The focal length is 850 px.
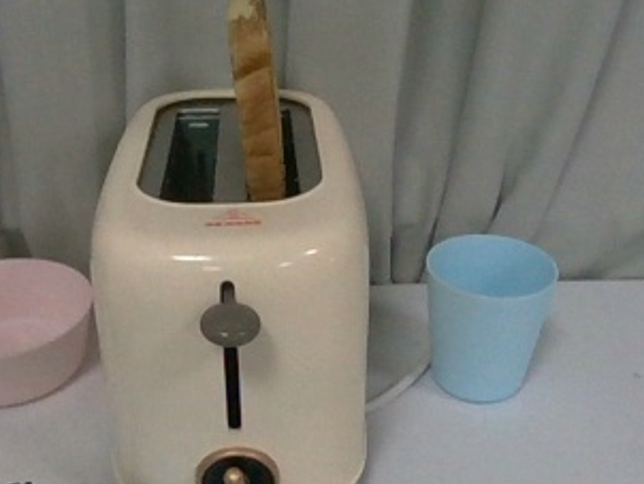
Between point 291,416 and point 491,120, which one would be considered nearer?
point 291,416

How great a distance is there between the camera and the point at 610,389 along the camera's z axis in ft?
1.77

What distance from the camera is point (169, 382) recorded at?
1.235 feet

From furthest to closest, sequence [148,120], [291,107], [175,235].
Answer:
[291,107], [148,120], [175,235]

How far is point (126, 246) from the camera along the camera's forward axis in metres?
0.36

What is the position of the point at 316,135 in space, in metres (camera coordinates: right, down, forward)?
(-0.003, -0.058, 0.473)

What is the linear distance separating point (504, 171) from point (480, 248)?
0.07 m

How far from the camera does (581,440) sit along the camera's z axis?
0.50m

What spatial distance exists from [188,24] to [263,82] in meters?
0.13

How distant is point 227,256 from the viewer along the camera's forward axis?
14.13 inches

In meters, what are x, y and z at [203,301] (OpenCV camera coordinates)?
(-0.050, 0.026, 0.358)

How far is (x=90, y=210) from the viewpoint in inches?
22.54

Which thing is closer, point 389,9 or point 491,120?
point 389,9

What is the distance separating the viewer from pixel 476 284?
54.8 centimetres

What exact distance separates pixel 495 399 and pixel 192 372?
22.6cm

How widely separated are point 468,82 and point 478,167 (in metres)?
0.06

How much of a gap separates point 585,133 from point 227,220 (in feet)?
1.00

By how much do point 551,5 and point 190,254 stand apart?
294mm

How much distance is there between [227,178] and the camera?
0.43 meters

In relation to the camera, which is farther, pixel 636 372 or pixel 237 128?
pixel 636 372

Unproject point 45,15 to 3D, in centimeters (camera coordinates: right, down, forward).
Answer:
(-16.0, -13.1, 49.3)

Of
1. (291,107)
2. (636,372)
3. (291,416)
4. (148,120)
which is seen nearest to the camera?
(291,416)

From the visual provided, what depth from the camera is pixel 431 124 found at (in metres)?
0.57
